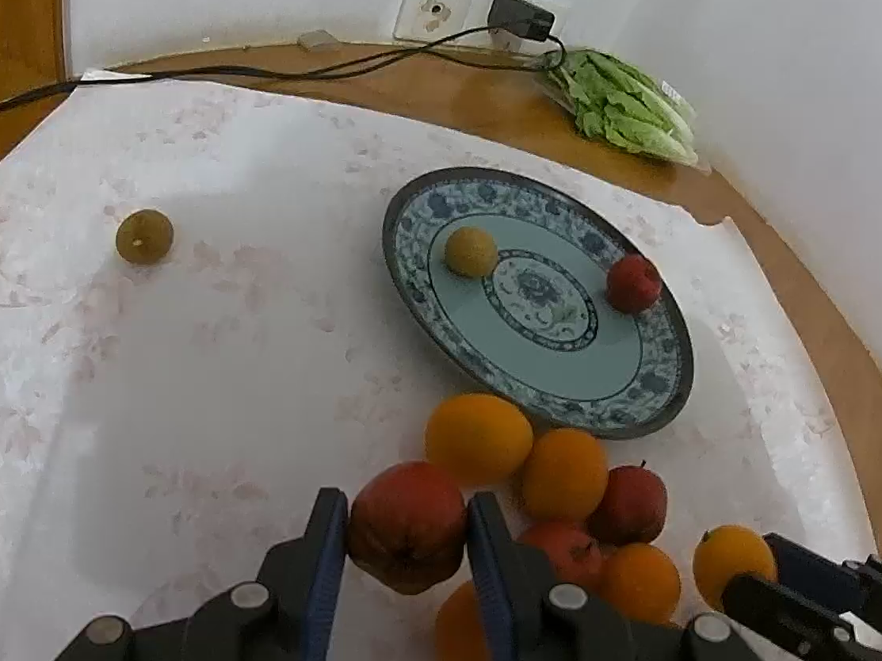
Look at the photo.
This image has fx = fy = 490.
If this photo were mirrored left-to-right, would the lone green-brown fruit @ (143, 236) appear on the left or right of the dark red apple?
right
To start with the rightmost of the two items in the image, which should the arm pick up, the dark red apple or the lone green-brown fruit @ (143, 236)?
the dark red apple
